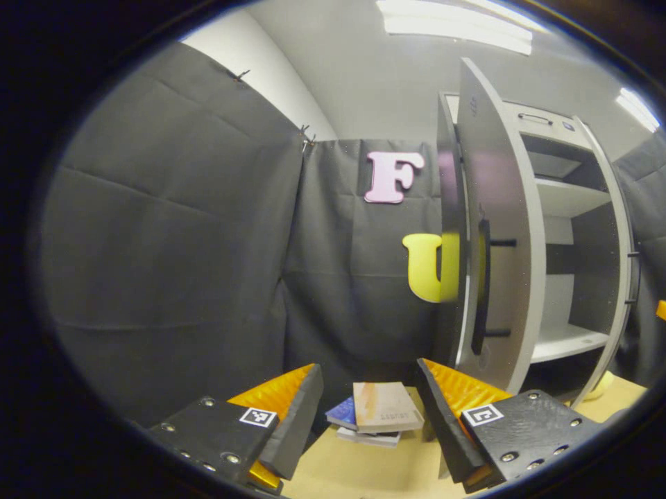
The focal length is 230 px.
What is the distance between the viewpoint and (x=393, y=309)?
0.825 m

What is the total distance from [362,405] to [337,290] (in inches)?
20.58

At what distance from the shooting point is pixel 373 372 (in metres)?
0.808

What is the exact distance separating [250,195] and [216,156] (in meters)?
0.232

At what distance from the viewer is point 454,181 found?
40.6 centimetres

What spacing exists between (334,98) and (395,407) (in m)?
3.089

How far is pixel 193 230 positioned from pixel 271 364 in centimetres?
65.9

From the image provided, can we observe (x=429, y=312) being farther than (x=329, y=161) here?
No

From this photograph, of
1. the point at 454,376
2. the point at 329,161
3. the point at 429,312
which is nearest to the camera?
the point at 454,376

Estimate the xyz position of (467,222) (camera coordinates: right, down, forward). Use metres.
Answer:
(0.259, -0.061, 0.372)

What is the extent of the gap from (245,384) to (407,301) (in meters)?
0.739

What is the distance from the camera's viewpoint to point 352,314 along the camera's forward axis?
86.9cm

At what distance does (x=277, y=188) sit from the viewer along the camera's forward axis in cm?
97.7

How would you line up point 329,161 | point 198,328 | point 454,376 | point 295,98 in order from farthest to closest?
point 295,98 > point 329,161 > point 198,328 > point 454,376

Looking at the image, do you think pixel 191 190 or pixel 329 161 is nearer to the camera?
pixel 191 190

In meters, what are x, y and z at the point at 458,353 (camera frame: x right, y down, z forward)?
(0.237, 0.233, 0.339)

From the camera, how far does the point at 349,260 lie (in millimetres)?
924

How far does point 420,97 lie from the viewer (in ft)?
5.903

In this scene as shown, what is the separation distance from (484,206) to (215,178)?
774 mm

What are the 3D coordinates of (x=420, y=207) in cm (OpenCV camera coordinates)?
(38.1, -21.5, 91.3)

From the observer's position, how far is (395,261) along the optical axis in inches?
34.27

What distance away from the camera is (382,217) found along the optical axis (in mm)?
948

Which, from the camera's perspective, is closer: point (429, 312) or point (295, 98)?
point (429, 312)
